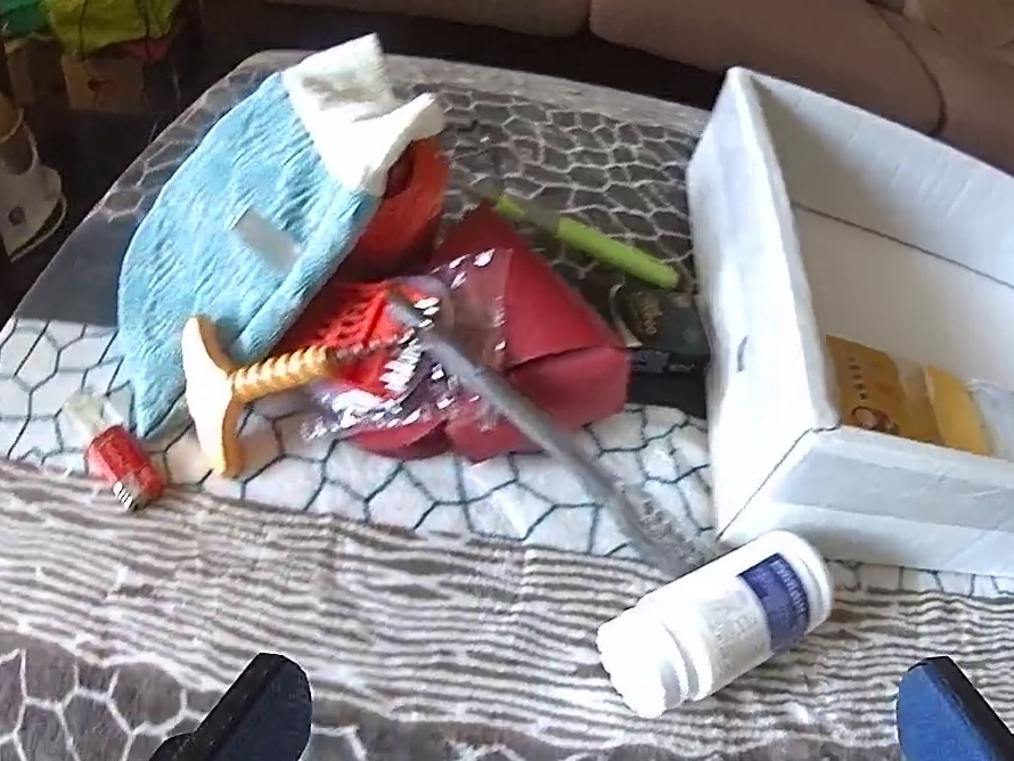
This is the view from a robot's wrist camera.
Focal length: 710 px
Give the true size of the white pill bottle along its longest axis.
100 mm.
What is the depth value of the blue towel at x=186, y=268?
298 mm.
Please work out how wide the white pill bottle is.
45 mm.
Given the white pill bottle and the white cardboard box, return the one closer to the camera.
The white pill bottle.
